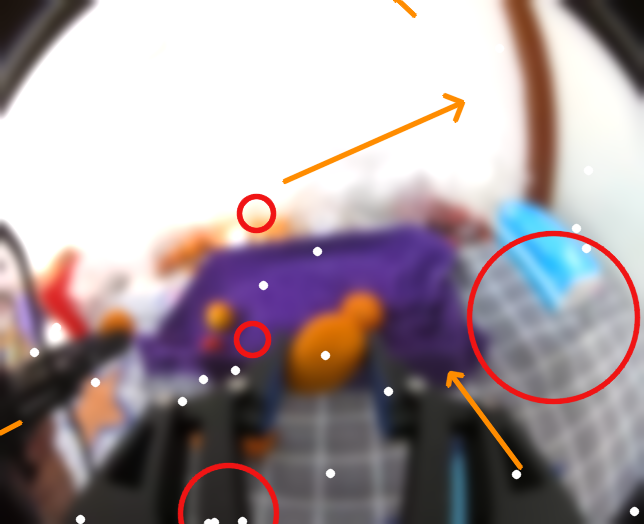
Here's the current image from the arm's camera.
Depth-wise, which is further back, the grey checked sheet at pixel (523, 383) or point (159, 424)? The grey checked sheet at pixel (523, 383) is the more distant one.
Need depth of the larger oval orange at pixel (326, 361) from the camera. Depth: 9.7 centimetres.
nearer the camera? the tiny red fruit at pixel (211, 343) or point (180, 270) It's the tiny red fruit at pixel (211, 343).
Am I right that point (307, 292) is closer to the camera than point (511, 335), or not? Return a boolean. False
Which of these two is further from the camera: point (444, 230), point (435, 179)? I'd go with point (435, 179).
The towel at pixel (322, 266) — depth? 34.2 centimetres, roughly.
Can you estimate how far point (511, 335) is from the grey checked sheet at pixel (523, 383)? It comes to 5.7 centimetres.
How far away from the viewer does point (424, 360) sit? About 17.4 centimetres.
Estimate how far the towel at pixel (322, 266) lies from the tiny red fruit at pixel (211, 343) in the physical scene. Estimated: 17.7 centimetres.
